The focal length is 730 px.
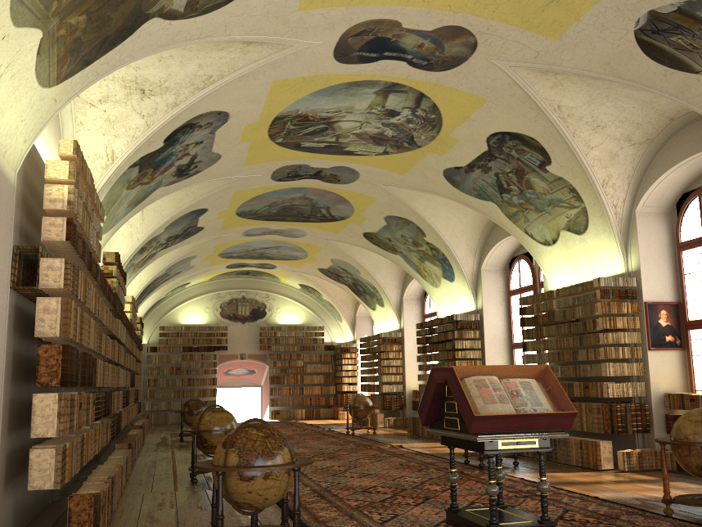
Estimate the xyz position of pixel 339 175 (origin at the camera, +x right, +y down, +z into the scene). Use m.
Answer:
(-0.30, -2.43, 20.05)

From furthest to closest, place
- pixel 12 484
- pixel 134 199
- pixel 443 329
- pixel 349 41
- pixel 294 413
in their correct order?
pixel 294 413 > pixel 443 329 > pixel 134 199 > pixel 349 41 > pixel 12 484

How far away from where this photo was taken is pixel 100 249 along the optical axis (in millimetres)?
12204

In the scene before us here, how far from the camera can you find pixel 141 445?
23.1m

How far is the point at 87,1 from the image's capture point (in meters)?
7.34

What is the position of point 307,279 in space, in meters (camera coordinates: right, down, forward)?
(-2.18, 0.79, 36.14)

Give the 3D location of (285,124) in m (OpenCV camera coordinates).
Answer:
(-1.41, -3.01, 15.75)

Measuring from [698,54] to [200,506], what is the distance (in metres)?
10.1

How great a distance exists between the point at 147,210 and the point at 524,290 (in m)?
11.1

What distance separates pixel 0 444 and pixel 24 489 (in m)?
1.84

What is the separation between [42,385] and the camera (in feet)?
27.3

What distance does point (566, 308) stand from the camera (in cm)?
1646

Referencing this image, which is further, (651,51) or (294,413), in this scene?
(294,413)

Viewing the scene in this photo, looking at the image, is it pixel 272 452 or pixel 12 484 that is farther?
pixel 12 484

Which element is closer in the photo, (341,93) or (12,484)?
(12,484)

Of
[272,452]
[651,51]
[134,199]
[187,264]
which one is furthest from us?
[187,264]

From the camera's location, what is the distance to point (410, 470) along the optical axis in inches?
584

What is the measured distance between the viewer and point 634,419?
14293 mm

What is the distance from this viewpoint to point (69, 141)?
29.0 feet

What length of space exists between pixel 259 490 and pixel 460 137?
1054 cm

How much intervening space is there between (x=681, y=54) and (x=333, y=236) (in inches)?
680

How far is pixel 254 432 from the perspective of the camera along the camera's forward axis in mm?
7710

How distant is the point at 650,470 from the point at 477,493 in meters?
4.54
